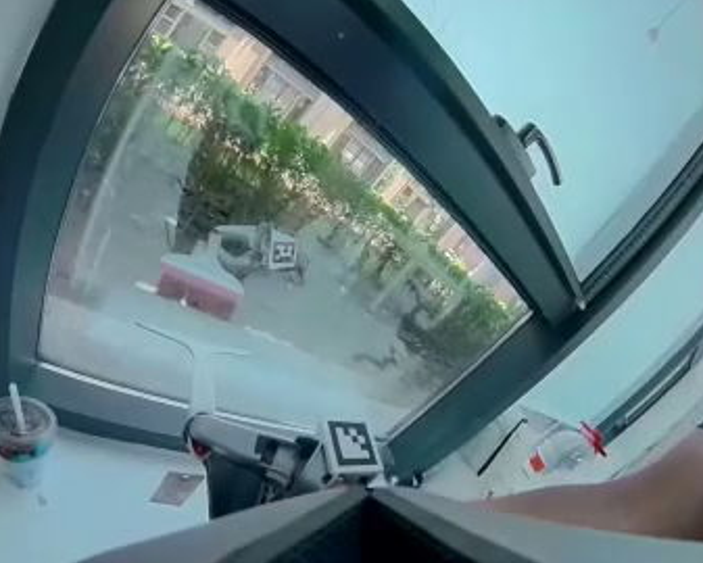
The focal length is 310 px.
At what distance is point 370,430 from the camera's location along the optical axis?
34.0 centimetres

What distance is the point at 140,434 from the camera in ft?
1.52

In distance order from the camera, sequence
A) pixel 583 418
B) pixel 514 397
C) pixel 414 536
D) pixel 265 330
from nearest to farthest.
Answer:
pixel 414 536 → pixel 265 330 → pixel 514 397 → pixel 583 418

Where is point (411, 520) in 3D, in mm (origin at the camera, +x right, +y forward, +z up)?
(17, 72, -67)

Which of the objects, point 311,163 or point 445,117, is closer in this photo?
point 445,117

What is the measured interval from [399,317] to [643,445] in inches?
112.72

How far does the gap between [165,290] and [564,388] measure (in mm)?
1394

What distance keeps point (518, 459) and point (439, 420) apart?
26.8 centimetres

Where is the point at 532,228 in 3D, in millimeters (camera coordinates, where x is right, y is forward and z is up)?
(291, 469, 92)

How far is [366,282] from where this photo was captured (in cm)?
57.3

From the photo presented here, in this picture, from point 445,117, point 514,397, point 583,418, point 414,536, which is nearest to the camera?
point 414,536

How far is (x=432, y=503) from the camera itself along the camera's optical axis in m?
0.08

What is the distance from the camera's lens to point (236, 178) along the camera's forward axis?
1.355 feet

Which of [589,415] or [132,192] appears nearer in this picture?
[132,192]

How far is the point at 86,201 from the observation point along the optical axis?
0.35 meters

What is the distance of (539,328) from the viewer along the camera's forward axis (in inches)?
27.22

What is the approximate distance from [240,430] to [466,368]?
26.42 inches

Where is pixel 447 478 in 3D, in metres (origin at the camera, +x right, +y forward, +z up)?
(0.269, 0.749, -0.546)

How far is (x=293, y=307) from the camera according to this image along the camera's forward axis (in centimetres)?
55.7

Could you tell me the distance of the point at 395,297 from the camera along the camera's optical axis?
0.61 m

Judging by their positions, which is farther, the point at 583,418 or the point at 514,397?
the point at 583,418

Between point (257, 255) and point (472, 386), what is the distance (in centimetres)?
62.2

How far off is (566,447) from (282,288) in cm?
141.4
